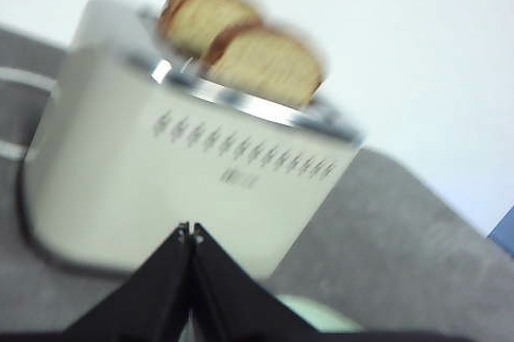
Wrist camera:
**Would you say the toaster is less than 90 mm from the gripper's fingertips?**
Nope.

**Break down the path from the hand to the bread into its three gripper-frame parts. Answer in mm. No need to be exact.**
right by 56, up by 2 and forward by 231

